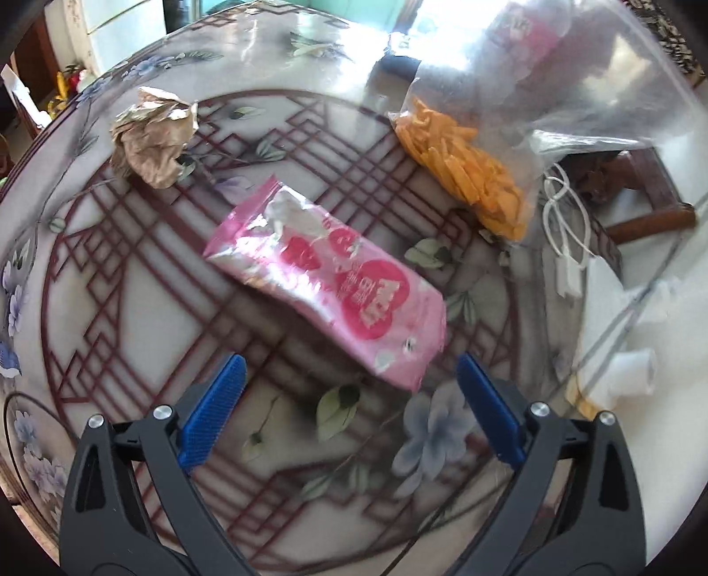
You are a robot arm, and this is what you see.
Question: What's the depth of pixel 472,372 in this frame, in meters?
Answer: It's 0.097m away.

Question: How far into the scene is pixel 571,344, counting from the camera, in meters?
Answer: 0.230m.

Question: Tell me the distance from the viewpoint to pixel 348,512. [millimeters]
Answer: 138mm.

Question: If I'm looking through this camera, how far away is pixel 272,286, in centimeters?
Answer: Looks like 14.8cm.

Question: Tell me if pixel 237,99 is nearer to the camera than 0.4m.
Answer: Yes

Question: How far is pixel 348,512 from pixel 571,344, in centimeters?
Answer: Roughly 28.4cm in a straight line.

